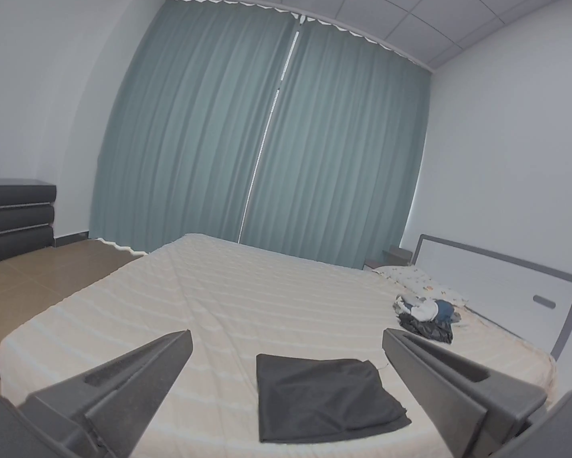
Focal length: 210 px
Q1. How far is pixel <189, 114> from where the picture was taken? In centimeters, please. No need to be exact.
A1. 169 cm.

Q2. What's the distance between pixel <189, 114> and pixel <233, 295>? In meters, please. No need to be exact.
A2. It comes to 1.76 m.

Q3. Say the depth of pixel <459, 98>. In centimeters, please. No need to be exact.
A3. It's roughly 148 cm from the lens.

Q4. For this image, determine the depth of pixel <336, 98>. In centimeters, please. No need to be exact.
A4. Depth: 184 cm.

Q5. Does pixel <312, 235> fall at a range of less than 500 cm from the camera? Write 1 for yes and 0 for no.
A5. 1

